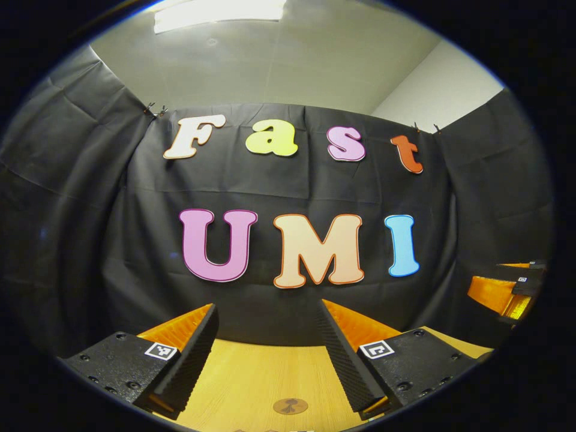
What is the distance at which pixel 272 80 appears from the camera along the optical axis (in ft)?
5.671

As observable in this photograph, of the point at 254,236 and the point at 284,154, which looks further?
the point at 284,154

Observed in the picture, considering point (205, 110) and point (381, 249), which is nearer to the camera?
point (381, 249)

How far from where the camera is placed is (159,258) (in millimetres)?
617

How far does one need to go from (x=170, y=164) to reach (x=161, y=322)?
82.1 centimetres

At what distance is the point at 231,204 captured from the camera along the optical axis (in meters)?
0.700

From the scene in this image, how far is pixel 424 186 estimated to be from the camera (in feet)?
2.556

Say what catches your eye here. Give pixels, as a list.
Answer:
- black cloth wall [83,240]
- small round coaster [290,406]
- desktop [257,378]
- bright light panel [218,7]

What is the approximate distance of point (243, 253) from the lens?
645 mm

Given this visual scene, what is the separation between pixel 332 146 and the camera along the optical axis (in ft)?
2.749

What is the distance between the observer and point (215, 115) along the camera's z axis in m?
0.904

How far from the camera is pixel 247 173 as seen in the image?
75.7cm

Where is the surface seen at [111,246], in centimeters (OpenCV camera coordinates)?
(-74.8, 14.9, 55.2)

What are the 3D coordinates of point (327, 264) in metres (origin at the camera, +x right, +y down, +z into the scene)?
(0.146, 0.195, 0.659)

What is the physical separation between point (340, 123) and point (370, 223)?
639 mm

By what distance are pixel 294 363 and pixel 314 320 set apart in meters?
0.206

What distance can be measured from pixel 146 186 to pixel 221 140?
0.434 meters
